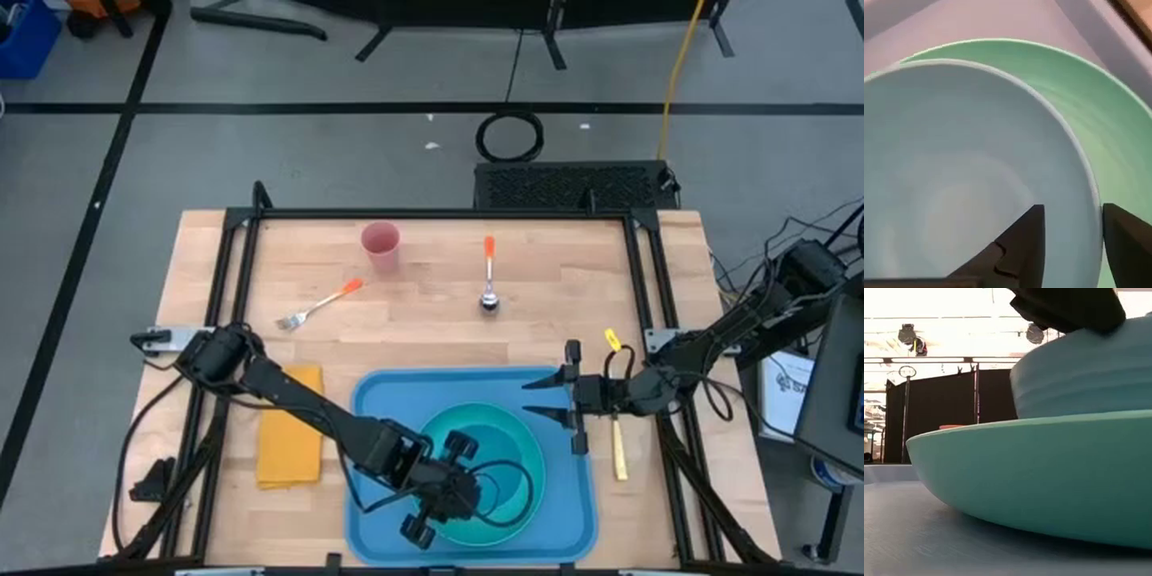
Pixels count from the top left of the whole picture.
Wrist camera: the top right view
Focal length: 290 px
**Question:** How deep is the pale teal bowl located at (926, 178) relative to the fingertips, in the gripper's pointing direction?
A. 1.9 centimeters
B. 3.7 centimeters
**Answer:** B. 3.7 centimeters

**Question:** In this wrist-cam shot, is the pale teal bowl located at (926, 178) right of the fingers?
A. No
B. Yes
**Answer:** A. No

